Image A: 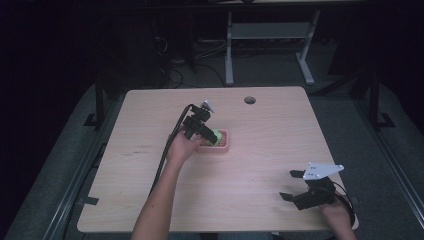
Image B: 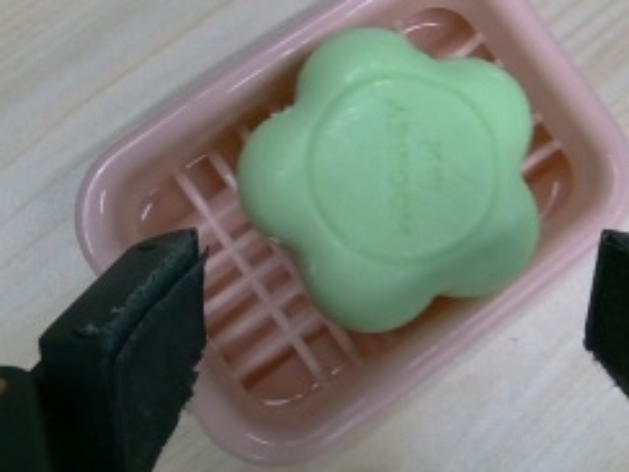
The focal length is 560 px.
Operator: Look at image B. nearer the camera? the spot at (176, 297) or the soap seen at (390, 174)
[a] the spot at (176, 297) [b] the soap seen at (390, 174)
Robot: [a]
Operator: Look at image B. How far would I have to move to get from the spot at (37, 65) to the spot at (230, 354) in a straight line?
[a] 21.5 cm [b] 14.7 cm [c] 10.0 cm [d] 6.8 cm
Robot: [c]
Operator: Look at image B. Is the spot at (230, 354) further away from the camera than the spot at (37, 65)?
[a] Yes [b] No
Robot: [b]
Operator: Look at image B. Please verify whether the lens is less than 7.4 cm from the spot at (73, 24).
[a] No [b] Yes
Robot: [a]
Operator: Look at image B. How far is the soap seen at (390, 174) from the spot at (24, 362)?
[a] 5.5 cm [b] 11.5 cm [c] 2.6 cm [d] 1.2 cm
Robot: [b]
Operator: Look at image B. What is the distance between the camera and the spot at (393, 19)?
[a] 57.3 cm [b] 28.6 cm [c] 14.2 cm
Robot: [c]
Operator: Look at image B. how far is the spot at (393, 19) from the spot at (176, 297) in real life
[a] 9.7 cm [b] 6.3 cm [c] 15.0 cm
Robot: [a]
